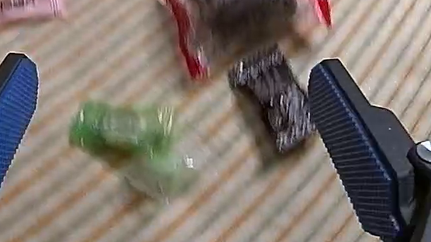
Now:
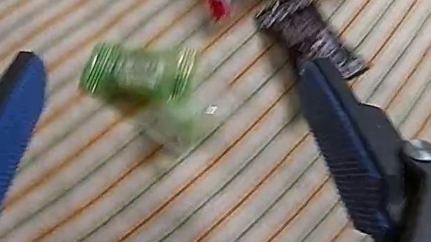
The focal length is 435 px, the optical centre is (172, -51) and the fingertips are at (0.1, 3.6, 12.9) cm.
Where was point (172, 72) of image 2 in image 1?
[153, 127]
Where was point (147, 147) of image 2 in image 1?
[132, 196]
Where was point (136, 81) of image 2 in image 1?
[121, 137]
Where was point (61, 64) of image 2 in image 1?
[50, 121]
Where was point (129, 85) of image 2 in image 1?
[114, 141]
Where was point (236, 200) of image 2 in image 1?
[215, 241]
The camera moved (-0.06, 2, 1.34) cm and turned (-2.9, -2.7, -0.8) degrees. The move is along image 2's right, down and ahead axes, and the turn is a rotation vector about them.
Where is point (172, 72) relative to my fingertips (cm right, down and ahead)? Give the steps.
Same point in image 1: (153, 127)
Lens distortion: too large to triangulate
Depth ≈ 16.6 cm
Right of the camera = (x - centre x) * depth / focal length = (172 - 172) * 16.6 / 435 = 0.0 cm
Down from the camera = (y - centre y) * depth / focal length = (72 - (-51)) * 16.6 / 435 = 4.7 cm
From the fingertips = (right, down, depth) - fingertips = (0.0, 4.7, 16.6) - (0.1, 3.6, 12.9) = (-0.1, 1.1, 3.7) cm
Would the fingertips close on that exact spot? no
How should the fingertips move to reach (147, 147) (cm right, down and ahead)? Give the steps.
Same point in image 1: (132, 196)
Lens distortion: too large to triangulate
Depth ≈ 15.6 cm
Right of the camera ≈ -1.0 cm
Down from the camera ≈ 7.7 cm
From the fingertips = (right, down, depth) - fingertips = (-1.0, 7.7, 15.6) - (0.1, 3.6, 12.9) = (-1.1, 4.1, 2.7) cm
Would the fingertips close on that exact spot? no
